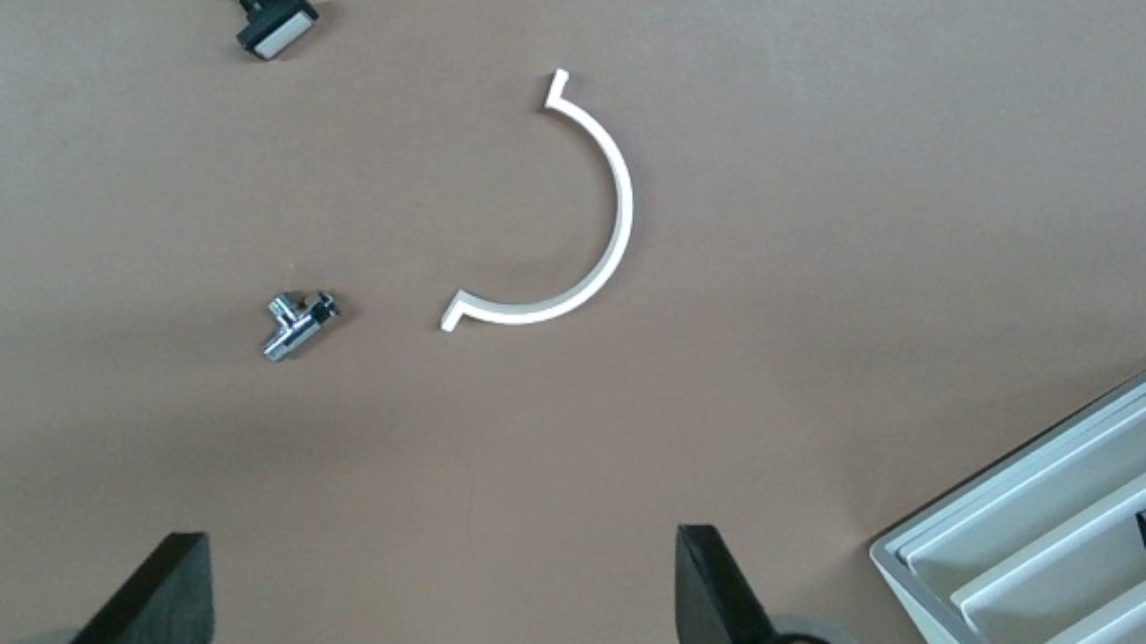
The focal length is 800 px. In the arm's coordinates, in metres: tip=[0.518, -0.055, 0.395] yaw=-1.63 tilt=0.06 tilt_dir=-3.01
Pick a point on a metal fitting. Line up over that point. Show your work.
Metal fitting: pixel (295, 326)
Where the gripper would land: (477, 254)
Offset right in the picture ~ -0.126 m
Offset up in the picture ~ -0.047 m
Picture right, in the arm's axes = (cos(yaw), sin(yaw)) = (cos(-1.63), sin(-1.63)) = (-0.059, -0.998)
Picture up, in the arm's axes = (-sin(yaw), cos(yaw)) = (0.998, -0.059)
Move = offset right * picture right + offset up * picture up = -0.126 * (-0.059, -0.998) + (-0.047) * (0.998, -0.059) = (-0.039, 0.129) m
Target = tip + move = (0.518, -0.055) + (-0.039, 0.129) = (0.479, 0.074) m
Distance to move = sqrt((-0.039)**2 + 0.129**2) = 0.135 m
Lined up before moving (within 0.02 m)? 0.135 >= 0.02, so no
